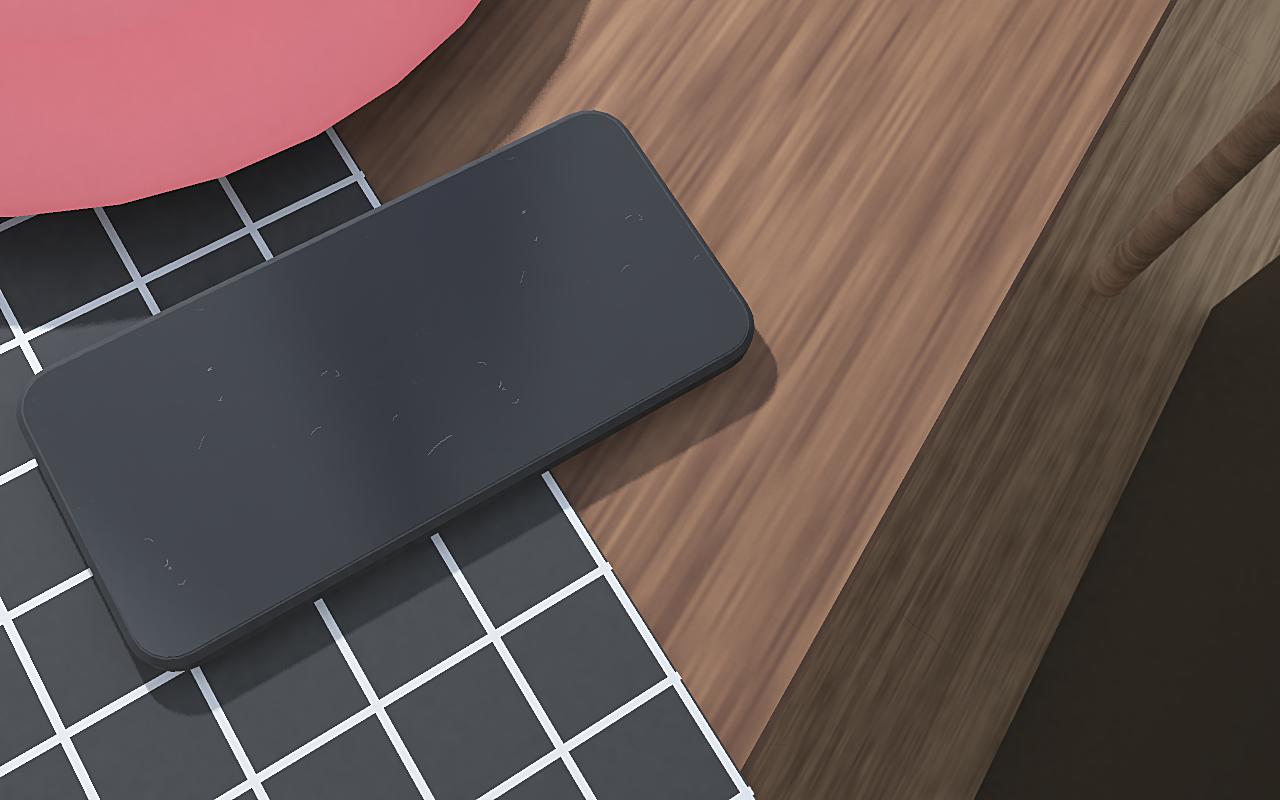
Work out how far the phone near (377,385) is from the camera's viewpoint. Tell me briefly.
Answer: Depth: 27.6 centimeters.
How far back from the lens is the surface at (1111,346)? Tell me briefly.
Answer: About 101.0 centimeters from the camera.
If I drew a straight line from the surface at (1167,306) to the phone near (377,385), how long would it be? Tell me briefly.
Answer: About 89.4 centimeters, straight-line.
